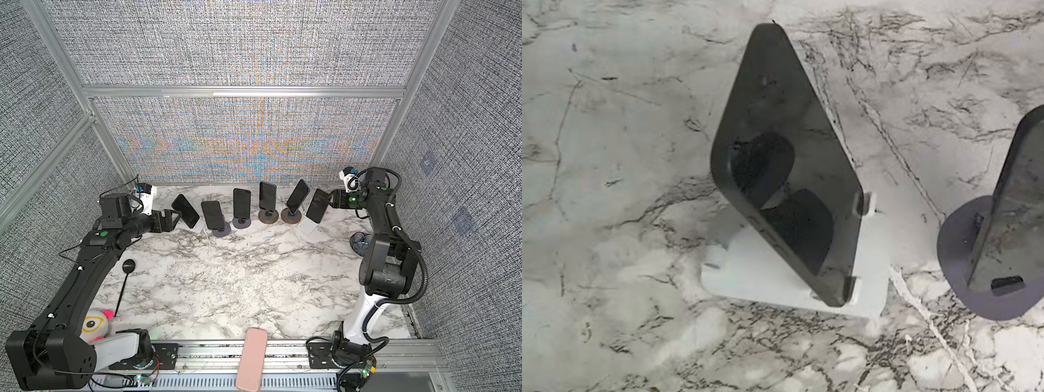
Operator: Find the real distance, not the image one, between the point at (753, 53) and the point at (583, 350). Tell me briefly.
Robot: 0.200 metres
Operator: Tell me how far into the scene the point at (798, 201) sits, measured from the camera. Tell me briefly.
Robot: 0.254 metres, roughly.
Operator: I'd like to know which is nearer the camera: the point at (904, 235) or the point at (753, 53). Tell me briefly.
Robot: It looks like the point at (753, 53) is nearer.
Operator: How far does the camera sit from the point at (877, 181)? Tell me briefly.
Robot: 0.386 metres.
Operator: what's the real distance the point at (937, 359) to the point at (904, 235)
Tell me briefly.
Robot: About 0.079 metres, straight-line.
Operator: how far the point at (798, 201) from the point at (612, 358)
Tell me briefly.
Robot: The distance is about 0.151 metres.
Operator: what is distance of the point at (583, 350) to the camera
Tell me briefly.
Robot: Close to 0.346 metres.
